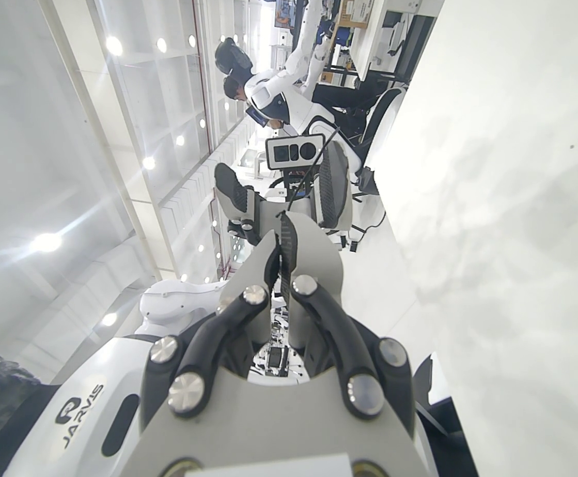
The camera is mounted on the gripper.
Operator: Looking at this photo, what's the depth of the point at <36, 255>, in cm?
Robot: ~275.8 centimeters
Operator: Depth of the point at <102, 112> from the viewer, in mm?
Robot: ~2797 millimeters
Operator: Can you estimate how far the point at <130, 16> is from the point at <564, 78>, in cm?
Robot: ~439.4 centimeters
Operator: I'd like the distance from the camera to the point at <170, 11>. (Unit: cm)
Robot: ~333.1 centimeters
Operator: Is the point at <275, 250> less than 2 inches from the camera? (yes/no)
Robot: no
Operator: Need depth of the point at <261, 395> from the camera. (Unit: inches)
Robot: ~2.4 inches
